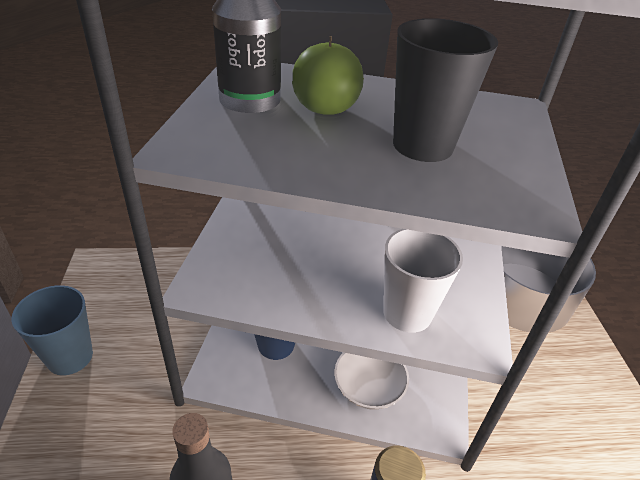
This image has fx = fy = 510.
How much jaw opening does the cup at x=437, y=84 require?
72 millimeters
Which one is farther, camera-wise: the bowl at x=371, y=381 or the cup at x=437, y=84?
the bowl
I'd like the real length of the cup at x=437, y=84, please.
128 millimeters
